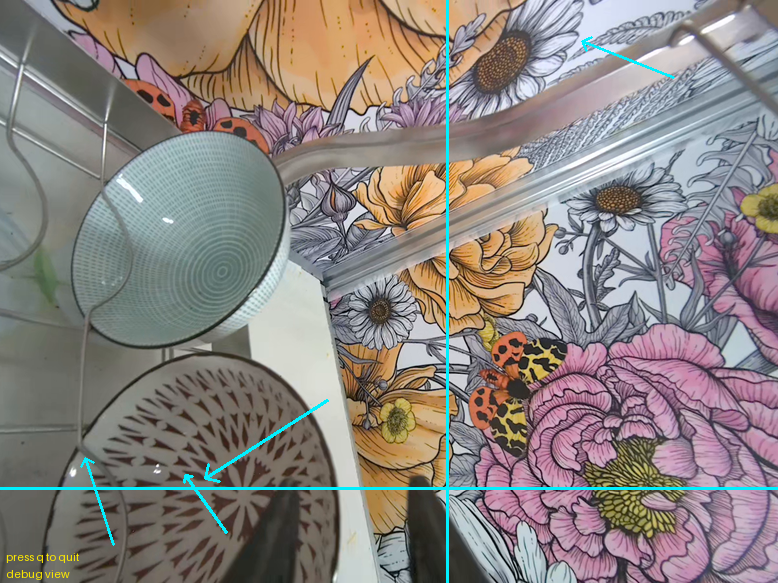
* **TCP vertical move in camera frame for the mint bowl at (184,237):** up
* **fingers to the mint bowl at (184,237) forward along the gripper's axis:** 11.9 centimetres
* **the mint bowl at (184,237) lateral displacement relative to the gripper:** left by 9.2 centimetres
